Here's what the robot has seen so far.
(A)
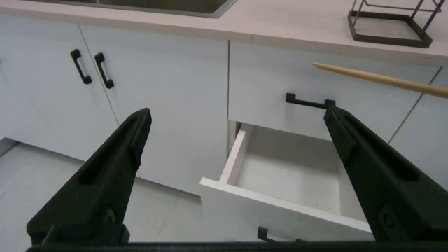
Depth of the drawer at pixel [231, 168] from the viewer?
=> About 53.8 cm
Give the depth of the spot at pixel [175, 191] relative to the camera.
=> About 97.9 cm
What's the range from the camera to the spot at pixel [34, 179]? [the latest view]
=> About 104.1 cm
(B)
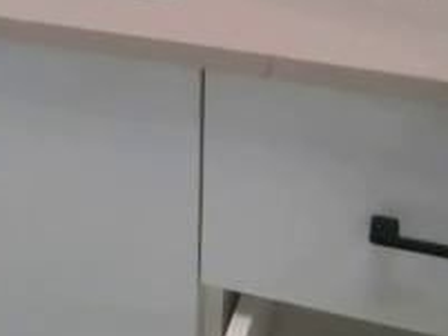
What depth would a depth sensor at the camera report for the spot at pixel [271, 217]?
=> About 57.4 cm
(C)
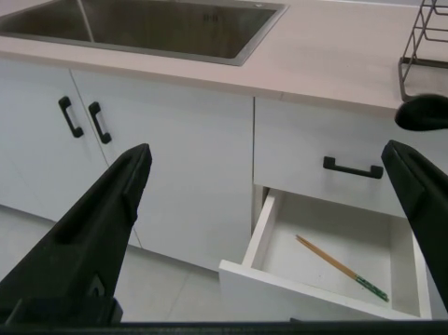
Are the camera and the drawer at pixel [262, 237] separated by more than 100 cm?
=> Nope
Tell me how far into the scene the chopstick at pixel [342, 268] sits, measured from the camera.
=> About 66.9 cm
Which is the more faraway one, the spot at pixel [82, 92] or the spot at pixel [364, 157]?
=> The spot at pixel [82, 92]
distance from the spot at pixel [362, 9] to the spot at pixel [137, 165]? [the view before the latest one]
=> About 20.3 cm
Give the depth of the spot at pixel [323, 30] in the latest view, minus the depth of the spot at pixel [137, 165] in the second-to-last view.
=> 12.8 cm
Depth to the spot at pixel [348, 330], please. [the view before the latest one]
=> About 79.9 cm
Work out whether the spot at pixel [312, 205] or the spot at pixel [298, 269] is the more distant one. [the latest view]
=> The spot at pixel [312, 205]
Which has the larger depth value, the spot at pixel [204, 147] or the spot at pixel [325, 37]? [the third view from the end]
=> The spot at pixel [204, 147]
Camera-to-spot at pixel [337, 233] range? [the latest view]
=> About 73.7 cm
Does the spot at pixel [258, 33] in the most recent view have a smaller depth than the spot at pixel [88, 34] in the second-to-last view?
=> Nope
